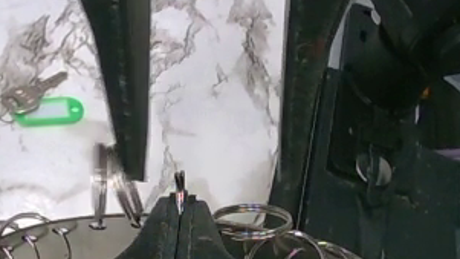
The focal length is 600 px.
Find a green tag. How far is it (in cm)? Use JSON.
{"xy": [57, 111], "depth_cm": 42.7}
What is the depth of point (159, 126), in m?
0.445
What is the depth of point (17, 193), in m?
0.386
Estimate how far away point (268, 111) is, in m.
0.482
